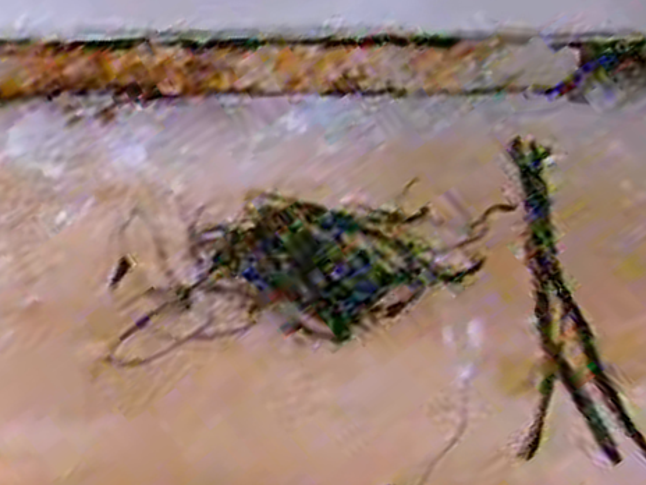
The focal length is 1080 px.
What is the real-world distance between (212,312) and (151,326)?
3.7cm

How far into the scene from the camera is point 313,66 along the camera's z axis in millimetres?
867

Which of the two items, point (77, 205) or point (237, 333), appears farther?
point (77, 205)

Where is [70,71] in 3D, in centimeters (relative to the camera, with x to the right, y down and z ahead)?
(-19.7, -13.3, 84.4)

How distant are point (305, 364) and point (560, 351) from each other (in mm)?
151

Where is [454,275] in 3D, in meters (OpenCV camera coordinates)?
(0.085, 0.021, 0.694)

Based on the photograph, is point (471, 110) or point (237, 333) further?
point (471, 110)

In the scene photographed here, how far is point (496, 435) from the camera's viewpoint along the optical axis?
594 millimetres

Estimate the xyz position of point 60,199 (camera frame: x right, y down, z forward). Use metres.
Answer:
(-0.181, -0.029, 0.742)

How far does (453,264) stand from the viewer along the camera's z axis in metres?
0.70

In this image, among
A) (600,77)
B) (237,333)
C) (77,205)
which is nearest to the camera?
(237,333)

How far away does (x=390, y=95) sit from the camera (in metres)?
0.87

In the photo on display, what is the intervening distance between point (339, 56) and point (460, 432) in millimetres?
380

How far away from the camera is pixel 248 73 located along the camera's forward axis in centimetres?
86.4

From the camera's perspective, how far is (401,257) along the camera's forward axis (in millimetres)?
692

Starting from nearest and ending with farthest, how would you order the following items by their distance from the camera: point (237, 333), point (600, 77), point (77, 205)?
point (237, 333) → point (77, 205) → point (600, 77)

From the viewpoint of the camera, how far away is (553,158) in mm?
838

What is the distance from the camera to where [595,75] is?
32.75 inches

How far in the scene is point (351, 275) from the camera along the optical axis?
2.210 ft

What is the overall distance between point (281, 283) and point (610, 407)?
0.669 ft

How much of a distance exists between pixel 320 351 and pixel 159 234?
0.444 feet

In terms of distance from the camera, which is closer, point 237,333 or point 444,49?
point 237,333

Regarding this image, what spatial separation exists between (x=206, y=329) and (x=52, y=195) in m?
0.18
